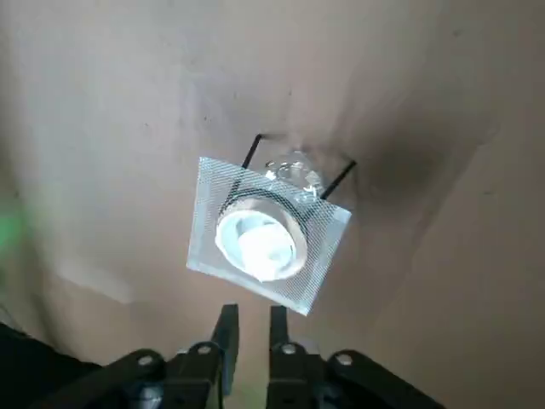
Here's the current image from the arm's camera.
Prompt: Is the white round crucible located at (x=261, y=240) higher or lower than the gripper's aim point in the wrist camera, and by what distance, in cm?
Response: 1.0 centimeters up.

